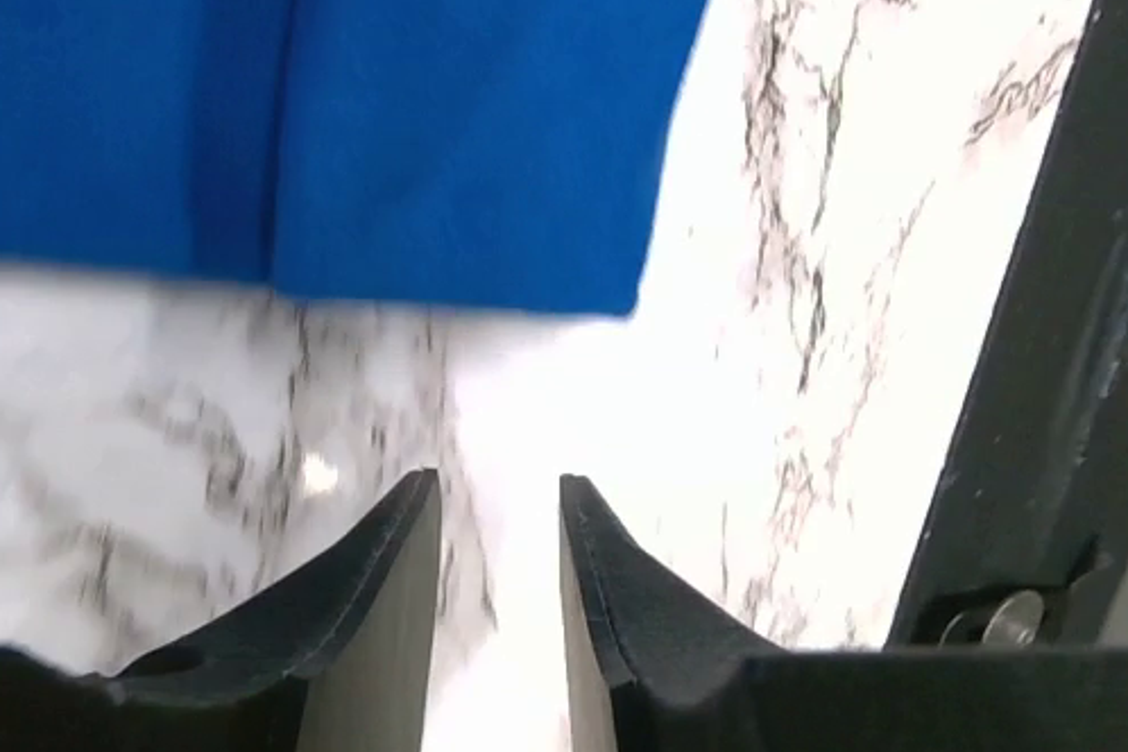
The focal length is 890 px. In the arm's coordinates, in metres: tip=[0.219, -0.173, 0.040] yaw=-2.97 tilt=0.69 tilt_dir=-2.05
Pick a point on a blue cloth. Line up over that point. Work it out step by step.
Blue cloth: pixel (370, 64)
Going straight down, the gripper lands at: (434, 433)
Error right in the picture ~ -0.012 m
Error up in the picture ~ 0.068 m
Picture right, in the arm's axes = (cos(yaw), sin(yaw)) = (cos(-2.97), sin(-2.97)) = (-0.985, -0.171)
Picture up, in the arm's axes = (-sin(yaw), cos(yaw)) = (0.171, -0.985)
Move = error right * picture right + error up * picture up = -0.012 * (-0.985, -0.171) + 0.068 * (0.171, -0.985) = (0.023, -0.065) m
New position = tip + move = (0.219, -0.173) + (0.023, -0.065) = (0.242, -0.238) m
Length of the move = sqrt(0.023**2 + (-0.065)**2) = 0.069 m
Lined up already (within 0.02 m)? 0.069 >= 0.02, so no
